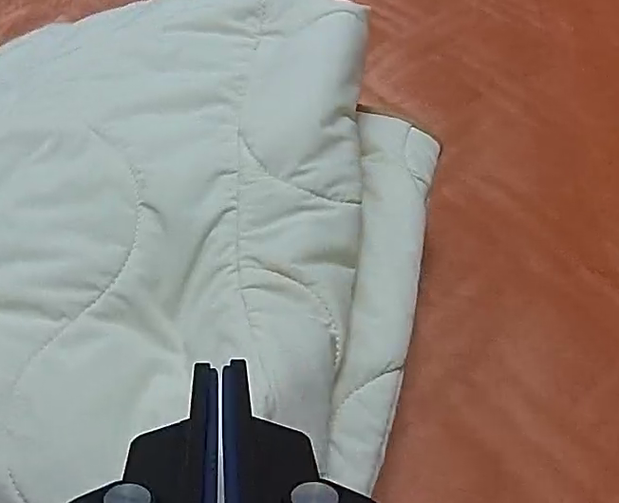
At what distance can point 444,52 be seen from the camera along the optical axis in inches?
15.85

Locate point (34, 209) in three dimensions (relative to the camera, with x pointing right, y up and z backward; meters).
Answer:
(-0.101, 0.016, -0.201)

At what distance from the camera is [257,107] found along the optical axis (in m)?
0.221

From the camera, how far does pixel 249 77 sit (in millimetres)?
231

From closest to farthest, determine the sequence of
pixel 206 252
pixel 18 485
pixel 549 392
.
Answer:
pixel 18 485, pixel 206 252, pixel 549 392

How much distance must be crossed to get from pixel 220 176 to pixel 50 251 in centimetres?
6.6

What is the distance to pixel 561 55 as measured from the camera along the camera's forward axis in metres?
0.400

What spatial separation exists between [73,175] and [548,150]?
275 mm

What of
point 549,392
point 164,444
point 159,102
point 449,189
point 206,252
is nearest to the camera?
point 164,444

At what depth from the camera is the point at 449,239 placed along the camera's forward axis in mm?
307

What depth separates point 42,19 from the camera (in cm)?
47.7

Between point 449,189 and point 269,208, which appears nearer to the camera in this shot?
point 269,208

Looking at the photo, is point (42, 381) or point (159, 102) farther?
point (159, 102)

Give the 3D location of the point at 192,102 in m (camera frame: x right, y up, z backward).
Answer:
(-0.045, 0.059, -0.224)

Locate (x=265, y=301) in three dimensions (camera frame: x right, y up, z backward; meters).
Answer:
(-0.014, -0.016, -0.187)

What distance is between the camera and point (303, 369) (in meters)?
0.180

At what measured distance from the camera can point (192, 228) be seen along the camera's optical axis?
0.643 feet

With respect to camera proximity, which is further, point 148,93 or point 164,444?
point 148,93

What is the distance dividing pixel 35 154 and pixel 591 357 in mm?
267

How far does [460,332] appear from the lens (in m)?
0.276

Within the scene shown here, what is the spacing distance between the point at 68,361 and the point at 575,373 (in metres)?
0.222

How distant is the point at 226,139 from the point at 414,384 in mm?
137

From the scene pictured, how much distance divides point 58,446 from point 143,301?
5.4cm
